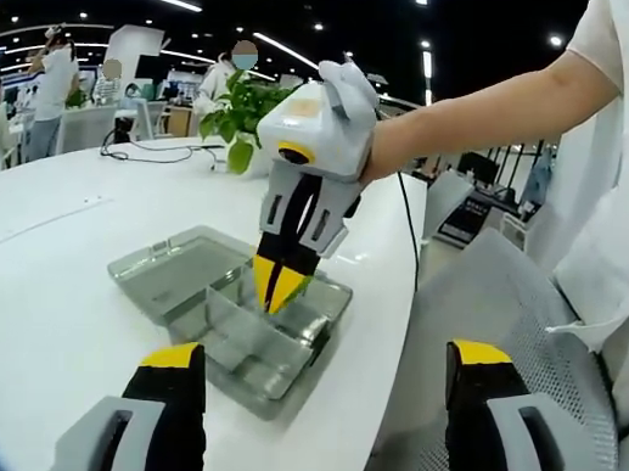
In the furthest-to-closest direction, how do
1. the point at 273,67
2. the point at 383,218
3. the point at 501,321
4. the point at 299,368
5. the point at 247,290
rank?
the point at 273,67 → the point at 383,218 → the point at 247,290 → the point at 501,321 → the point at 299,368

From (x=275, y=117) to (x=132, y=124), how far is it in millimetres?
2876

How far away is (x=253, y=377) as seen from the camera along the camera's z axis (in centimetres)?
19.5

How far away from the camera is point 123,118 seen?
201.8cm

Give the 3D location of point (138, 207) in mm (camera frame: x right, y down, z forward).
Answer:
(-337, -53, 405)

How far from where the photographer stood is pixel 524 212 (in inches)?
81.13

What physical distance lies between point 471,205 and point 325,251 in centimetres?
303.2

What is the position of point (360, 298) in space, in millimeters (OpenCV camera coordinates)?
(63, 87, 340)

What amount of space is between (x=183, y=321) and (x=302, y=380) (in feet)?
0.390

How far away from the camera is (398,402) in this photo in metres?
0.210

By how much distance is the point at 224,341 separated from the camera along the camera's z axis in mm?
222

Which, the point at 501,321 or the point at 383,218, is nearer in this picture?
the point at 501,321

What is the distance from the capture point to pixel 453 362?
3.41 inches

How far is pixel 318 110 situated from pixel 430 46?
180.13 inches

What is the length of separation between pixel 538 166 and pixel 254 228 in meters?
3.100

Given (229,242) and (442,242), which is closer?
(229,242)

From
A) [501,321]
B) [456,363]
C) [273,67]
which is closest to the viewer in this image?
[456,363]

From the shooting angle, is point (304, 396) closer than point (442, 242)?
Yes

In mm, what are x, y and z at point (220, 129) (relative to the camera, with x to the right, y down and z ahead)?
(-257, -287, 625)

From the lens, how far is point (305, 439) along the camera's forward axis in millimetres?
153

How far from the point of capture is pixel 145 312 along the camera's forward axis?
0.603 feet

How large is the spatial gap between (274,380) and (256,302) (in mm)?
104

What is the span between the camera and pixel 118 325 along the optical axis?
0.190 meters
